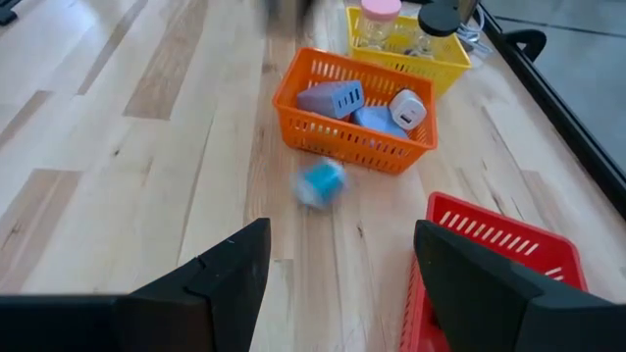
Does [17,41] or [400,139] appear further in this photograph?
[17,41]

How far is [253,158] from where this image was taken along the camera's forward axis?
1.036 feet

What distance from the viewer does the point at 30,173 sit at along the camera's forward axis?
0.266m

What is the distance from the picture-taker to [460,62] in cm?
40.3

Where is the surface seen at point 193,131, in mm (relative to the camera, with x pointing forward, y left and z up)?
(325, 121, 45)

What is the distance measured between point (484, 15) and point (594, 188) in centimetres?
38.9

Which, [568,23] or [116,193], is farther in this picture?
[568,23]

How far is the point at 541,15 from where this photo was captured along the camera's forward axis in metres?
3.152

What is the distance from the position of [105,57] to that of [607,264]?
581mm

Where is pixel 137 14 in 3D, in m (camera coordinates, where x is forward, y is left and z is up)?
(0.449, 0.248, 0.229)

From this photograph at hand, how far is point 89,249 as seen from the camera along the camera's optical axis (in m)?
0.234

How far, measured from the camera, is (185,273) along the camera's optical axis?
6.7 cm

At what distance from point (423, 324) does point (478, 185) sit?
174 mm

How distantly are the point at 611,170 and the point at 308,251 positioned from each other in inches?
14.66

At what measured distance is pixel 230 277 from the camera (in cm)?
6.8

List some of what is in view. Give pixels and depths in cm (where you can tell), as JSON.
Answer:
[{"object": "red basket", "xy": [517, 245], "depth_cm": 25.1}, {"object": "orange basket", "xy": [357, 112], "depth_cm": 34.0}, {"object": "yellow basket", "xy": [412, 44]}]

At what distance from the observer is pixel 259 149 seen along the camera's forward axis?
1.062ft

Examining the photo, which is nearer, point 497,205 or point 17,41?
point 497,205
